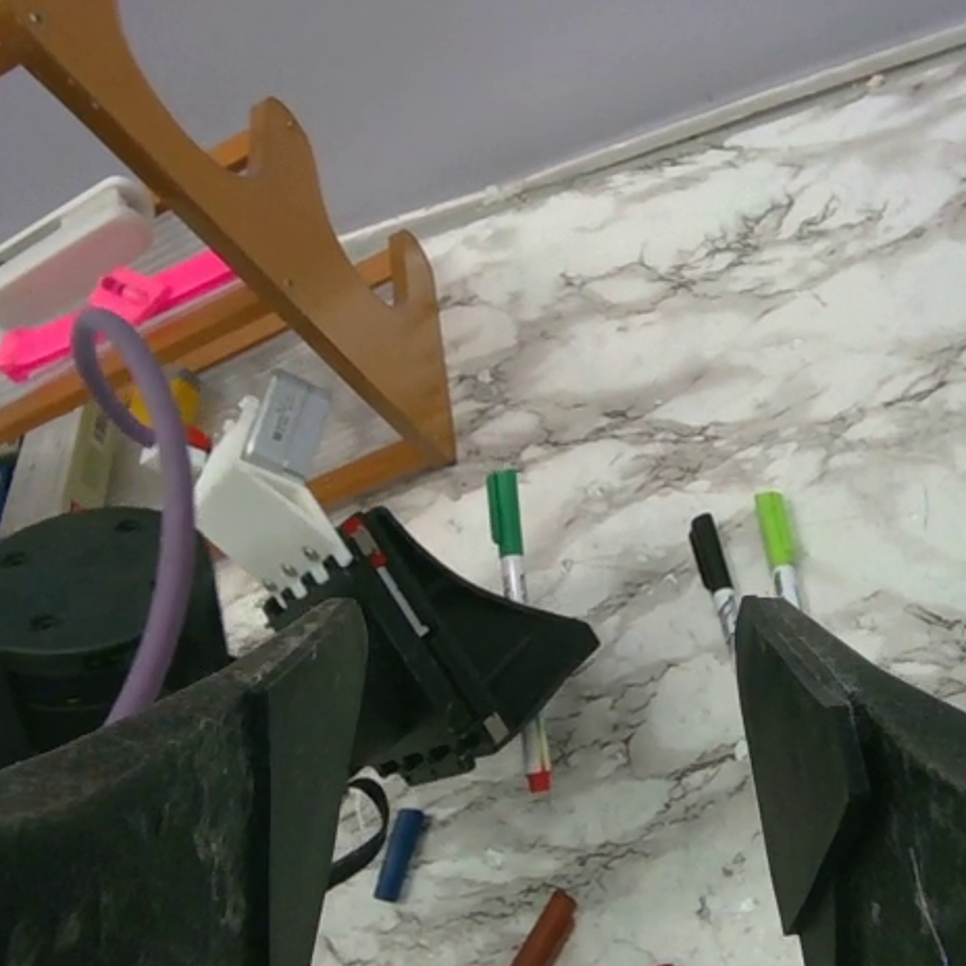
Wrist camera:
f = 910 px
Relative to the green cap @ <773, 515>, is the camera's pointing error a rightward one?

no

If the camera wanted to lean toward the green cap @ <773, 515>, which way would it lean, left or right?

right

